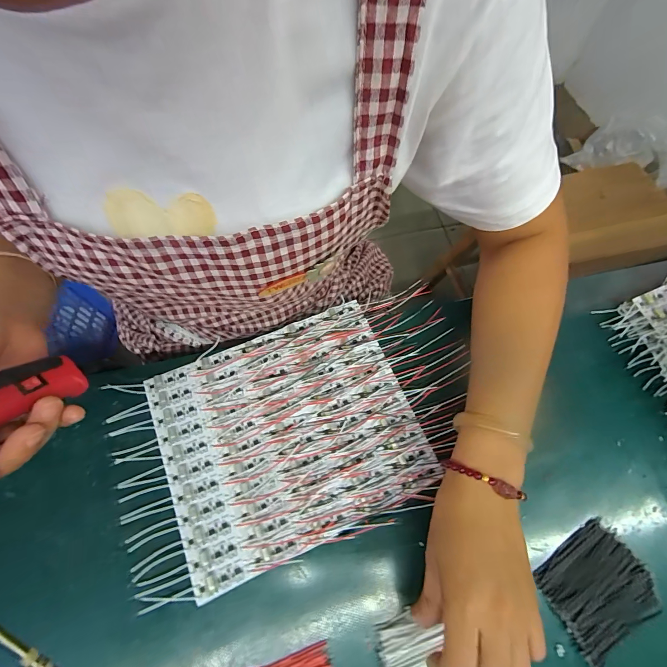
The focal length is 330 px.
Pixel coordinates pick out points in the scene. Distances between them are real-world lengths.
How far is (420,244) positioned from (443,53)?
116.6 centimetres

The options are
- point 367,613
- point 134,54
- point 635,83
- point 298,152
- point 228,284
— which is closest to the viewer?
point 134,54

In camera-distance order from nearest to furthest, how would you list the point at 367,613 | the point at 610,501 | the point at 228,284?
the point at 228,284, the point at 367,613, the point at 610,501

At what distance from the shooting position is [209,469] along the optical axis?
305 mm

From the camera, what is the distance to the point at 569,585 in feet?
0.91

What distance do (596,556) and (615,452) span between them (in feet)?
0.33

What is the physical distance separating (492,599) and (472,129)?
0.30 m

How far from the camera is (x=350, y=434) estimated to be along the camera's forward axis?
1.055 ft

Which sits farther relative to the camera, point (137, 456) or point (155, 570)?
point (137, 456)

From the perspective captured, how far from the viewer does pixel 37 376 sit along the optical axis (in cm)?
23.1

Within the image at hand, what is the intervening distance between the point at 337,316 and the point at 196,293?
148mm

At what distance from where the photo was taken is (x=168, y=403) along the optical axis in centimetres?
32.4

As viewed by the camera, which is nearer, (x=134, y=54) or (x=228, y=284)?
(x=134, y=54)

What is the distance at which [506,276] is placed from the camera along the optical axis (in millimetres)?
297

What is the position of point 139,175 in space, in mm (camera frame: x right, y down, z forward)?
(-109, -89, 187)

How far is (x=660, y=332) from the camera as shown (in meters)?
0.35

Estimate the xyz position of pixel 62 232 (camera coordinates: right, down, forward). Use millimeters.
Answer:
(-165, -62, 204)

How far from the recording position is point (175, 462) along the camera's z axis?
305 millimetres

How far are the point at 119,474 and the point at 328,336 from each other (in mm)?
231

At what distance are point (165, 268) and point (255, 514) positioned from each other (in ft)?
0.71

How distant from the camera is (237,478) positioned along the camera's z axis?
301 millimetres

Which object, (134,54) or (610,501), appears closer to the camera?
(134,54)

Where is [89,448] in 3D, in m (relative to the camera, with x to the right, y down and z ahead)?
(-0.224, 0.105, 0.310)
